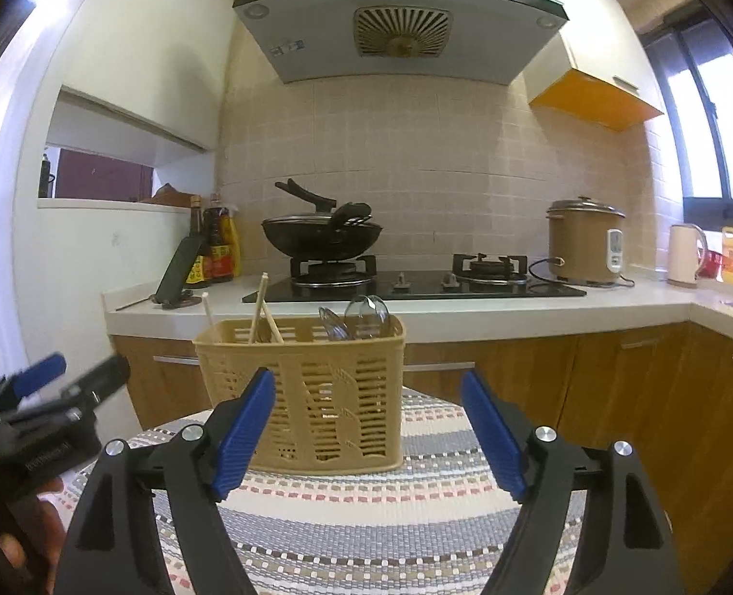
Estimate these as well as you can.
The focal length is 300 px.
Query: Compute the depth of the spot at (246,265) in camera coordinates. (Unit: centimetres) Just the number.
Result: 105.0
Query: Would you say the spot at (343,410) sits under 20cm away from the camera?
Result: no
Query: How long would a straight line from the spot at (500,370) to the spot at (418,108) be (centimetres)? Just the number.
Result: 93.0
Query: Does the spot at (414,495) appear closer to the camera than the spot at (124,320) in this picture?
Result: yes
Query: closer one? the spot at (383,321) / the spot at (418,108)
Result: spot at (383,321)
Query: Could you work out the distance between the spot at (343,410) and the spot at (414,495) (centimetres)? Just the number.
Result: 10.7
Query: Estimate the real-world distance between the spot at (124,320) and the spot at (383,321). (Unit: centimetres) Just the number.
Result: 57.0
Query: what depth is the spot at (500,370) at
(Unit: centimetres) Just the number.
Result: 47.3
